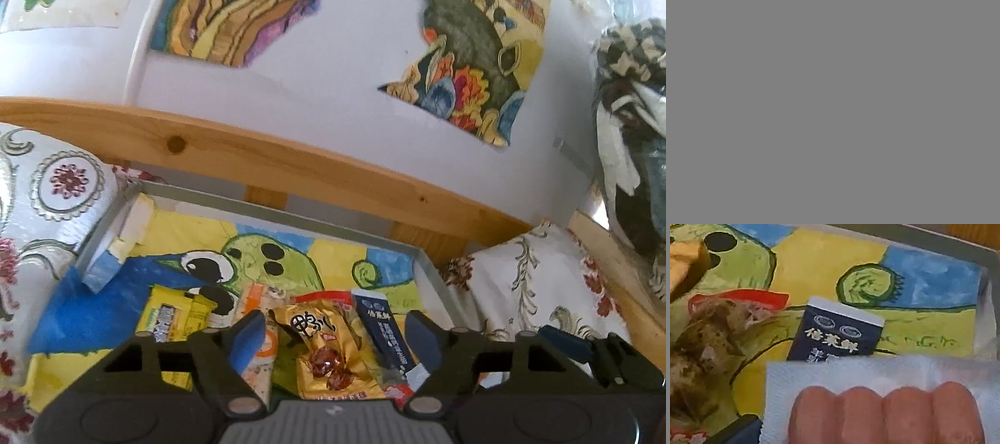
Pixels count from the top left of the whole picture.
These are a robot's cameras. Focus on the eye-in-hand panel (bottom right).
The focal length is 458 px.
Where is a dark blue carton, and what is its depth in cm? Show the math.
Pixel: (839, 336)
Opposite edges: (799, 326), (873, 351)
Apparent size = sqrt((873 - 799)^2 + (351 - 326)^2) = 78 px
Real size: about 4.2 cm
Distance = focal length * real size / apparent size = 458 * 4.2 / 78 = 24.7 cm
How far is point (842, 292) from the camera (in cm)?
28.0
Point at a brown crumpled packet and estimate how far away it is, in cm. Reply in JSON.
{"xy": [693, 367], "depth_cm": 17.9}
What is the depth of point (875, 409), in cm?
12.9
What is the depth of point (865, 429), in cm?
12.3
